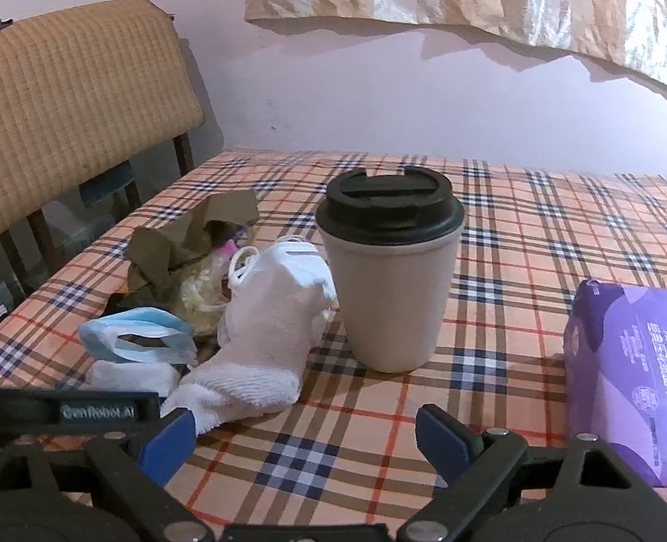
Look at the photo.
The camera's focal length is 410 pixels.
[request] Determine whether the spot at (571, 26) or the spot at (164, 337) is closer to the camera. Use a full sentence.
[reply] Of the two, the spot at (571, 26) and the spot at (164, 337), the one nearest the camera is the spot at (164, 337).
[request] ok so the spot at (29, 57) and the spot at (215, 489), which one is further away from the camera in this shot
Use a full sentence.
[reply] Out of the spot at (29, 57) and the spot at (215, 489), the one further from the camera is the spot at (29, 57).
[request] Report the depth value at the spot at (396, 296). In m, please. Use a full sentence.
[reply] The spot at (396, 296) has a depth from the camera of 0.225 meters.
